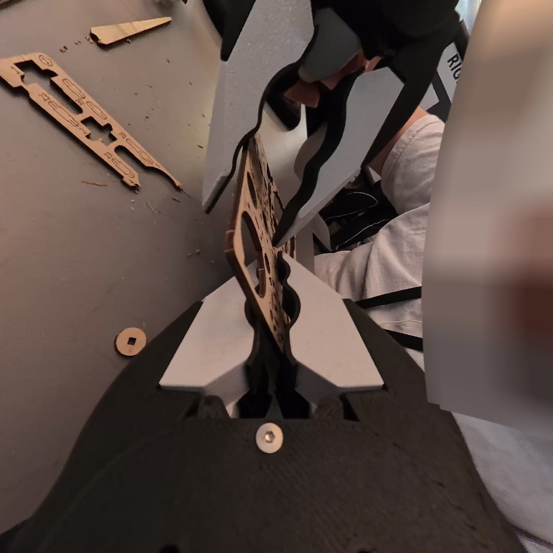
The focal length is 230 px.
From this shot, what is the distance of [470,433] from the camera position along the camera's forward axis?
0.722 feet

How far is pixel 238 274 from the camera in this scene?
6.7cm

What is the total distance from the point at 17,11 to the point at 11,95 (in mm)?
51

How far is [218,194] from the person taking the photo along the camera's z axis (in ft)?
0.396

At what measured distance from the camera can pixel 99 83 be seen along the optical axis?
0.136 m

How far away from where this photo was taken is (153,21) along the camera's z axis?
18.3 cm

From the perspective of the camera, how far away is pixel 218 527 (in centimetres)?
3.9

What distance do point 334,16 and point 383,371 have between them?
0.506 ft

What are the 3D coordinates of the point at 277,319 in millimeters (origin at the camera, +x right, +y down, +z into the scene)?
(1, 19, 104)

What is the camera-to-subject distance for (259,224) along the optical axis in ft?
0.344

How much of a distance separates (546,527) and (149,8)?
0.519m

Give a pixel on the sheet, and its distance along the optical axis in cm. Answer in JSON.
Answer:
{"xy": [254, 239], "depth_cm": 9.8}

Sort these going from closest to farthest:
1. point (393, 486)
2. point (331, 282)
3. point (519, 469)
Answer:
point (393, 486) → point (519, 469) → point (331, 282)

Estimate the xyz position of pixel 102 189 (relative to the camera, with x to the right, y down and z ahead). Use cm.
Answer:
(-9.0, -4.5, 12.0)

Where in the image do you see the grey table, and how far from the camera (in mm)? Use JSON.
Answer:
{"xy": [75, 254], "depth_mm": 103}

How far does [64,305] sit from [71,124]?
90mm

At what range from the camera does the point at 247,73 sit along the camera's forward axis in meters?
0.098

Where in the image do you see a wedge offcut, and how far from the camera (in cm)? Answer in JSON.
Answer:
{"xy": [128, 30], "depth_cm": 16.1}

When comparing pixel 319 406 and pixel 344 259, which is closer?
pixel 319 406

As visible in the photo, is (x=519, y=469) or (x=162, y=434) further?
(x=519, y=469)
